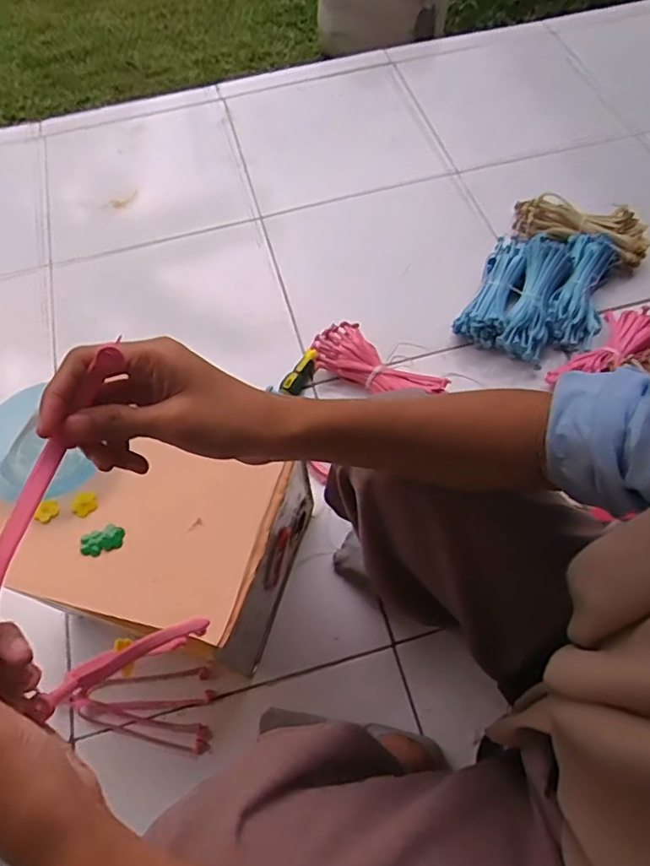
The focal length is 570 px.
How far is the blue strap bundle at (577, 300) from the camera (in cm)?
91.5
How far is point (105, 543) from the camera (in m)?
0.525
